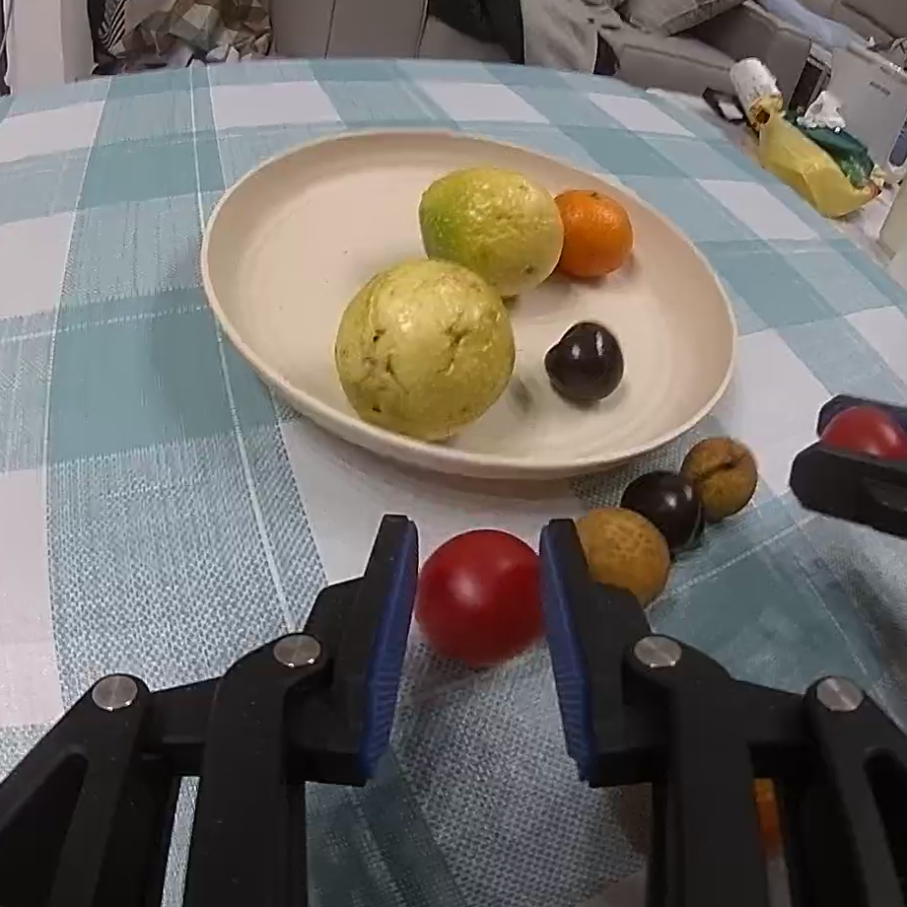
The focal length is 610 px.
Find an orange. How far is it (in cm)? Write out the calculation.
Pixel: (594, 224)
Opposite edges: (593, 192), (595, 276)
Span in the image = sqrt((595 - 593)^2 + (276 - 192)^2) = 84 px
Physical span: about 3.5 cm
Depth = focal length * physical span / span in the image = 610 * 3.5 / 84 = 25.4 cm
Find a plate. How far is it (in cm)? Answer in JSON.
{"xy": [326, 215], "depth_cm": 24.3}
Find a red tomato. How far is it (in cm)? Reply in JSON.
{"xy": [480, 611], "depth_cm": 12.1}
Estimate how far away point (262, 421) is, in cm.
17.2
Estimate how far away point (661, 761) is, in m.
0.062
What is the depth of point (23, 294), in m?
0.184
